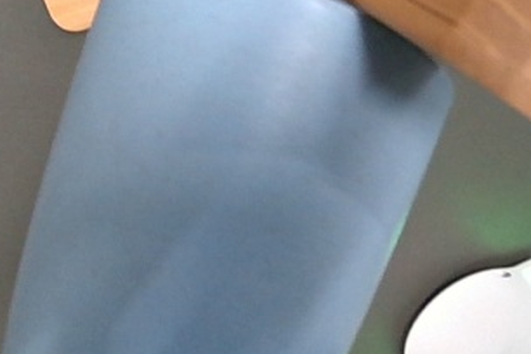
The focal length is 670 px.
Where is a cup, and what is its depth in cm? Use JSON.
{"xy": [224, 264], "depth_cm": 11.5}
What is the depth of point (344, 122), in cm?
11.4
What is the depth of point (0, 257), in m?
0.47
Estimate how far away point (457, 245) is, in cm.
57.4
